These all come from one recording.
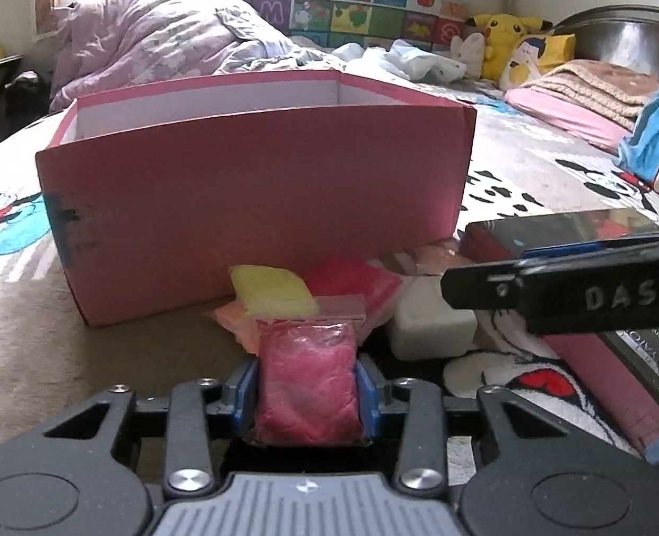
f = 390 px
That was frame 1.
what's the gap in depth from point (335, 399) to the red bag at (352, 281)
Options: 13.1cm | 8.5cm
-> 8.5cm
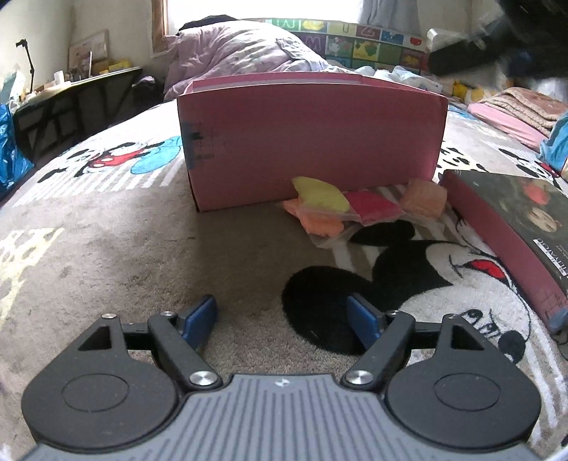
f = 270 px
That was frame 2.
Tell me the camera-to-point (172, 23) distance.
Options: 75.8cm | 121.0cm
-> 121.0cm
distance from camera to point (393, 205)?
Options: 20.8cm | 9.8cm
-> 20.8cm
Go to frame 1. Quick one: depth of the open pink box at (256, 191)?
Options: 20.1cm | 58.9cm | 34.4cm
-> 20.1cm
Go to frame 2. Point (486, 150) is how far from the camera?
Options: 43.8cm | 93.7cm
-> 43.8cm
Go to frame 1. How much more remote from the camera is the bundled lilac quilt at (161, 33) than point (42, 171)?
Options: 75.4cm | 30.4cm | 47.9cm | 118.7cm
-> 75.4cm
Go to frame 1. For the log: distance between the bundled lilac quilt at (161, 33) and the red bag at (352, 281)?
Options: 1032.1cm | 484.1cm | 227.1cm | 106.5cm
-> 106.5cm
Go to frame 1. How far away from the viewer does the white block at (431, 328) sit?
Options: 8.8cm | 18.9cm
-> 18.9cm
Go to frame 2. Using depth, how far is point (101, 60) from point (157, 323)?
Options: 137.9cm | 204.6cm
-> 204.6cm
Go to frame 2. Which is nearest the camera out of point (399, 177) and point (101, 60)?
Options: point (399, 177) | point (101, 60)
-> point (399, 177)
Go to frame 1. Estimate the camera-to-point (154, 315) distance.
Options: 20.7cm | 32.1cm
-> 20.7cm
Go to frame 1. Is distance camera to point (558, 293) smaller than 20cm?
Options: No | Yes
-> Yes
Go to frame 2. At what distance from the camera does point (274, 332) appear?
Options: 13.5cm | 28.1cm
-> 13.5cm
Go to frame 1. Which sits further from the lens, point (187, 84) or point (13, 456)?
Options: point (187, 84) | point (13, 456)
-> point (187, 84)
